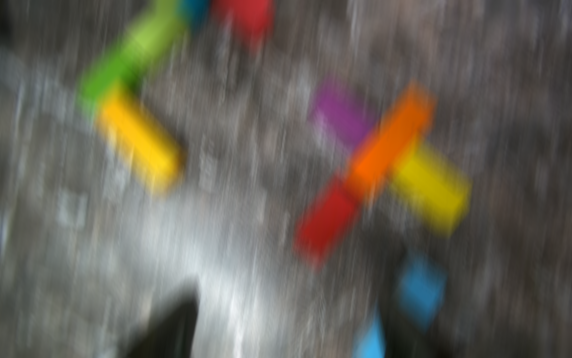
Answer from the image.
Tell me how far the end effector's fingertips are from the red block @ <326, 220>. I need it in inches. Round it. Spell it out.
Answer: Three inches
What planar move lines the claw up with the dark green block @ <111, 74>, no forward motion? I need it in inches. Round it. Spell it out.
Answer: Left six inches / up four inches
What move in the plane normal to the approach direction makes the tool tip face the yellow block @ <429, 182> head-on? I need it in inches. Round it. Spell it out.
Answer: Right five inches / up one inch
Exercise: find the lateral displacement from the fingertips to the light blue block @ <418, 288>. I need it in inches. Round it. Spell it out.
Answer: Right four inches
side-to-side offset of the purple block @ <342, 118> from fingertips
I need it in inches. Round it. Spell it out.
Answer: Right two inches
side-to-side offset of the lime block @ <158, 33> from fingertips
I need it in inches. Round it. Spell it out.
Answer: Left five inches
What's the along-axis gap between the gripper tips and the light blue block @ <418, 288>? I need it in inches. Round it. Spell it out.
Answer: Two inches
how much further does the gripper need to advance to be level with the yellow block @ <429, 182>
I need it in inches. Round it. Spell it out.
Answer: Three inches
